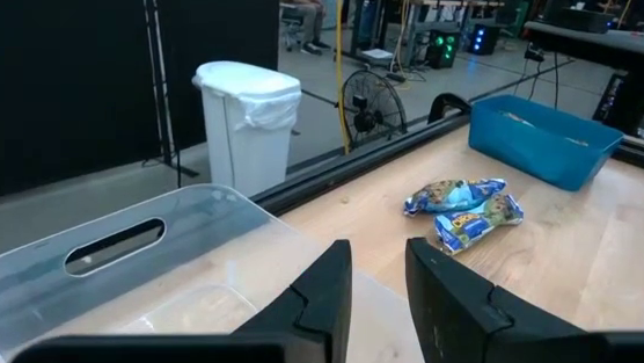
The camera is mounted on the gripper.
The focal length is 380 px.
**Question:** Which of the two, the spot at pixel 180,140 or the spot at pixel 394,253, is further from the camera?
**Answer:** spot at pixel 180,140

**Question:** Depth estimate for the spot at pixel 522,173, please. Report lengths in cm. Digits only.
**Answer:** 51.7

**Question:** Kindly provide the distance between the spot at pixel 204,175 and the spot at pixel 394,253. Report lengths in cm. Digits only.
**Answer:** 187.1

**Question:** Check which of the spot at pixel 525,291 and the spot at pixel 204,175 is farther from the camera.
**Answer:** spot at pixel 204,175

**Question:** What distance separates the spot at pixel 242,186 from the camera? Report lengths in cm. Digits only.
**Answer:** 176.4

**Question:** Length of the straight line joining the spot at pixel 180,140 and the spot at pixel 525,291? Report lengths in cm. Digits only.
**Answer:** 214.8

